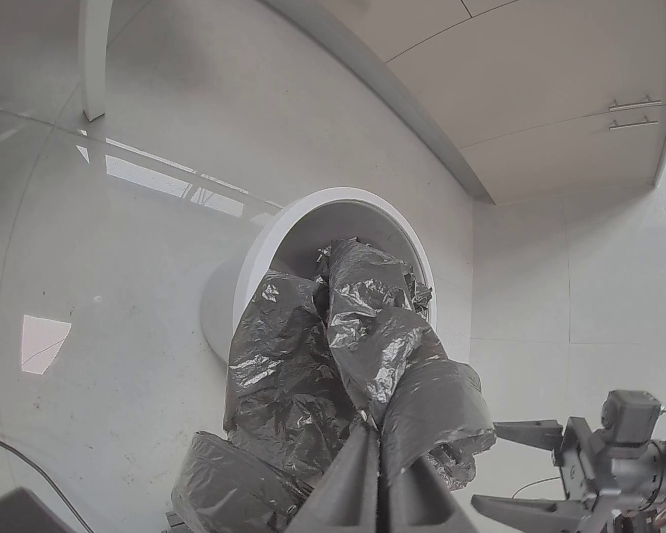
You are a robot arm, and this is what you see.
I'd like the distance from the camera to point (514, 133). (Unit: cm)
59.9 centimetres.
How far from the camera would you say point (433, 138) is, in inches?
Around 31.5 inches.
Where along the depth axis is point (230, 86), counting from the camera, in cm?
Estimated at 40.4 centimetres.
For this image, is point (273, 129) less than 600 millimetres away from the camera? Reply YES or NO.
YES.
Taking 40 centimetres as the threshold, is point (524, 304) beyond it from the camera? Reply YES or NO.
YES.
